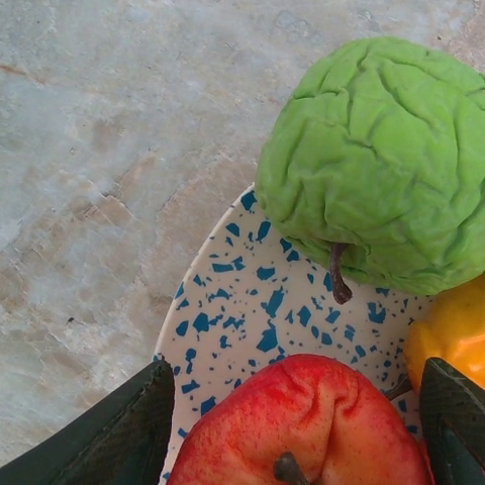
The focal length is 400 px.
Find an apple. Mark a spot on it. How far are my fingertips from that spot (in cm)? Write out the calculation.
Where the fingertips would meet: pixel (297, 380), depth ≈ 9.6 cm
Apple: pixel (319, 409), depth ≈ 8.1 cm
Ahead = object depth - fingertip depth = 8.1 - 9.6 = -1.5 cm
Right of the fingertips ≈ 0.4 cm
Down from the fingertips ≈ 0.1 cm
Straight-line distance = √(ahead² + right² + down²) = √((-1.5)² + 0.4² + 0.1²) = 1.6 cm
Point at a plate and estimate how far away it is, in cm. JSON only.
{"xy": [235, 315], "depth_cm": 13.1}
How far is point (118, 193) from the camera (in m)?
0.138
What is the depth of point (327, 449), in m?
0.079
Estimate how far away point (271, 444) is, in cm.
7.7
